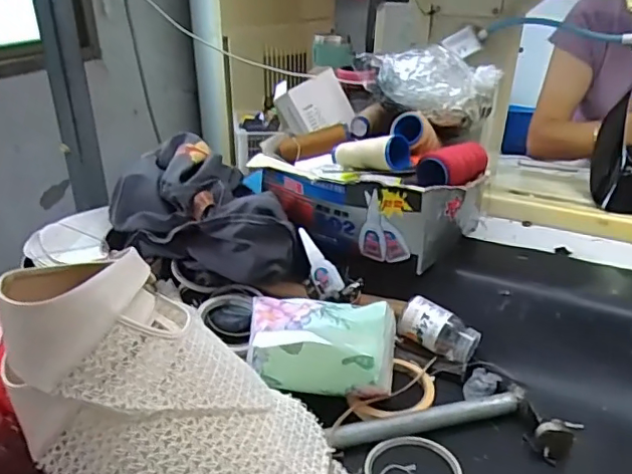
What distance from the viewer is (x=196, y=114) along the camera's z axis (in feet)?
7.576

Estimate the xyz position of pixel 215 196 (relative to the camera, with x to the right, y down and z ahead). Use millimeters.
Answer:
(-126, -51, 704)

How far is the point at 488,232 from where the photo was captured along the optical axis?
31.34 inches

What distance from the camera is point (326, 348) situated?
54.2 cm

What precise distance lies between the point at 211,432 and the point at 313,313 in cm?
18.5

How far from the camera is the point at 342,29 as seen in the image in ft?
7.069

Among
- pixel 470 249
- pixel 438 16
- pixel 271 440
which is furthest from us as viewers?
pixel 438 16

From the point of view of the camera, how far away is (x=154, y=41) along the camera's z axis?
6.220 feet

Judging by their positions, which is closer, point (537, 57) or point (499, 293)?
point (499, 293)

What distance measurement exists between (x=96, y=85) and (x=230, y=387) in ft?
5.645

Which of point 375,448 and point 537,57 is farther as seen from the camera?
point 537,57

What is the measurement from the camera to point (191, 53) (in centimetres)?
216.1

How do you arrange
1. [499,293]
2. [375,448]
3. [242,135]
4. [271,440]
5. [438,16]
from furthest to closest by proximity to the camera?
[242,135] > [438,16] > [499,293] > [375,448] > [271,440]

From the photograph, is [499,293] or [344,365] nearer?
[344,365]

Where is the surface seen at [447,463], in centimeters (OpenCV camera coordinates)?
(12.1, 20.8, 51.6)

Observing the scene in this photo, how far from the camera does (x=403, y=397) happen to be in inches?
23.45

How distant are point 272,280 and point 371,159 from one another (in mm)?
192

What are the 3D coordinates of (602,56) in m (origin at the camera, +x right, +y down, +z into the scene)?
(0.551, -0.347, 1.084)

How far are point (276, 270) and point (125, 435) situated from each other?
31.0 centimetres

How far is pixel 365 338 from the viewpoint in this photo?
1.805ft

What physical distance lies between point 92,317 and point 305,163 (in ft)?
1.410

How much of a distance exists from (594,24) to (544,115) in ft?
0.628

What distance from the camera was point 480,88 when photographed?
761 millimetres
